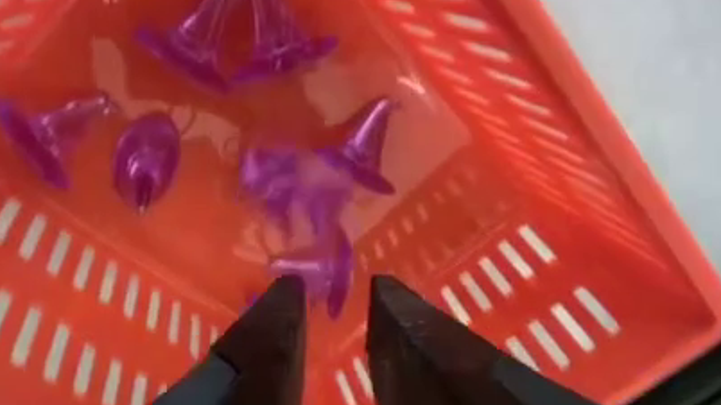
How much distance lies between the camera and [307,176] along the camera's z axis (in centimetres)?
14.7

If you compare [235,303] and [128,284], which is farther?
[235,303]

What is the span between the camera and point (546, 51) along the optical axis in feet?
0.296

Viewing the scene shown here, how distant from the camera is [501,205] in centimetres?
17.0

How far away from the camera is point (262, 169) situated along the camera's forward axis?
14.3cm

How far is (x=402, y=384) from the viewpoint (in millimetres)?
86

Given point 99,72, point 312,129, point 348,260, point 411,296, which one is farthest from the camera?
point 348,260

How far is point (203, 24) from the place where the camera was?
0.402ft

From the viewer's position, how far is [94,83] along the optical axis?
0.122 meters

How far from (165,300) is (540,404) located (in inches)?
4.17

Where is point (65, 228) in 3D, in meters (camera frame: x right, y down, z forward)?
(-0.070, 0.006, 0.131)

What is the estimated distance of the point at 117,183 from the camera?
0.440ft

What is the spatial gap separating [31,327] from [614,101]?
157 millimetres

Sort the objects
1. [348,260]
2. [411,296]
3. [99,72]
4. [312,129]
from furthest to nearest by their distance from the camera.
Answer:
[348,260], [312,129], [99,72], [411,296]

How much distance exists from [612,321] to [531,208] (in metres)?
0.038

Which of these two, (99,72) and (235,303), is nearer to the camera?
(99,72)

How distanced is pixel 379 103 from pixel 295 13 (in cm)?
3.0

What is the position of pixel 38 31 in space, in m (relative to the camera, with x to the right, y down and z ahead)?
(-0.065, -0.035, 0.112)

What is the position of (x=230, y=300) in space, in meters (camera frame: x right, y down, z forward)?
(-0.036, 0.027, 0.158)

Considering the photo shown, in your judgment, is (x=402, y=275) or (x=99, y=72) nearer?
(x=99, y=72)

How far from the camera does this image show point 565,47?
0.091 m

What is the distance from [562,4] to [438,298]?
8.5cm

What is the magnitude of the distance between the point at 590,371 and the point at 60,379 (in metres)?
0.117
